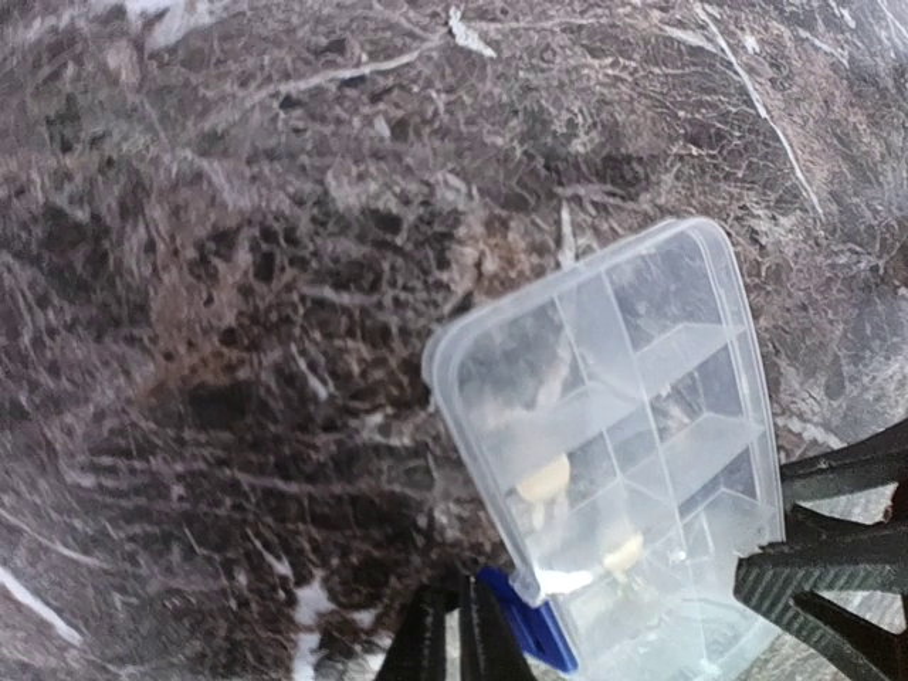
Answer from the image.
### to point at the blue latch how must the gripper move in left right and up down
Report lengths in cm. Reply in plain English.
Approximately 1.7 centimetres right and 0.0 centimetres down.

